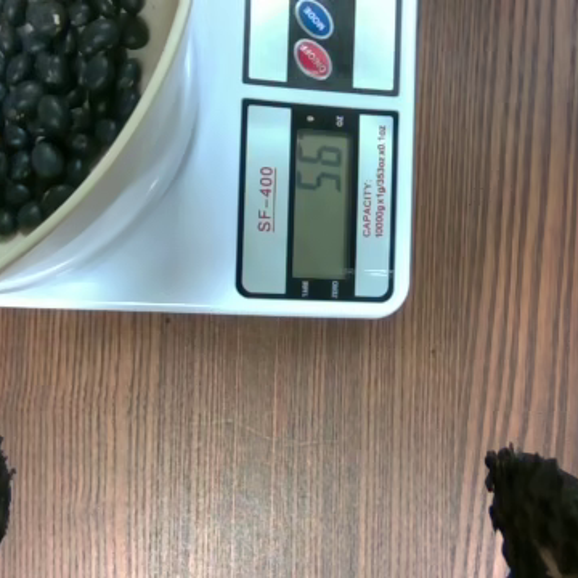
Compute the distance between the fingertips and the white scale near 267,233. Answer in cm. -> It's 9.9 centimeters.
